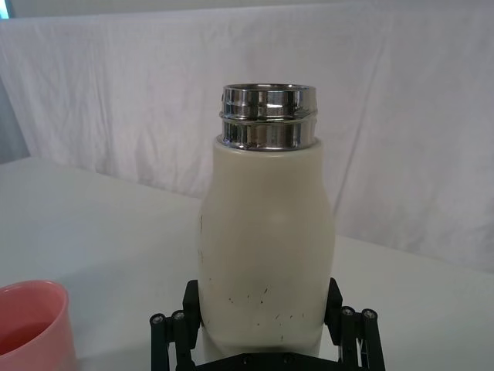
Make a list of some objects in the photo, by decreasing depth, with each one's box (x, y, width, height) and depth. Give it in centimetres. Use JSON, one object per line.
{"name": "white curtain", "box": [0, 1, 494, 270], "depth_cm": 39.8}
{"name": "pink cup", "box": [0, 281, 77, 90], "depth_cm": 23.0}

